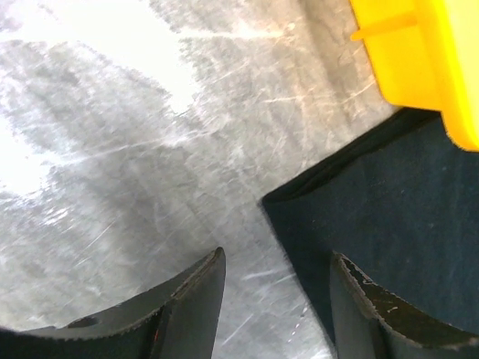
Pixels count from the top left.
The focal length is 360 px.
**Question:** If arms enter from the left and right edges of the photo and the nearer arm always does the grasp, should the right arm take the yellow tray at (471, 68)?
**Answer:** yes

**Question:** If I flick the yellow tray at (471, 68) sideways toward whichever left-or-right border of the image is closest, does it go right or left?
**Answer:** right

